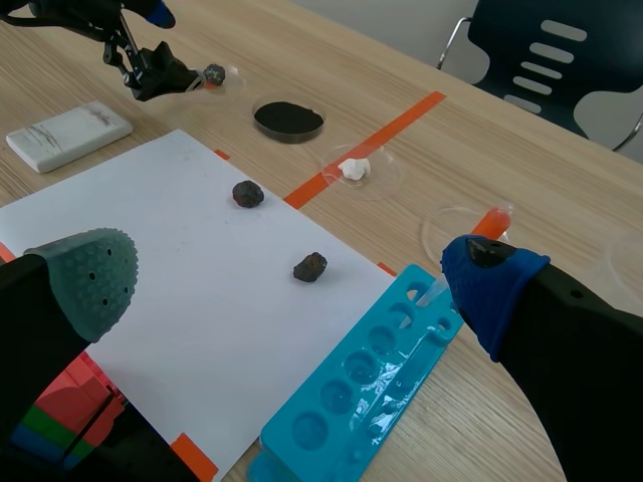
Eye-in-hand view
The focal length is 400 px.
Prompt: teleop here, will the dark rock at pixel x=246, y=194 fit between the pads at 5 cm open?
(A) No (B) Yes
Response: B

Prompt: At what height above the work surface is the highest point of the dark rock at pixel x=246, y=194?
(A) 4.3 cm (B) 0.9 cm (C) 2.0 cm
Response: C

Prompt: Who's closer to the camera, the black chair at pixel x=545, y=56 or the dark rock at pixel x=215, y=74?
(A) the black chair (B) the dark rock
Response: B

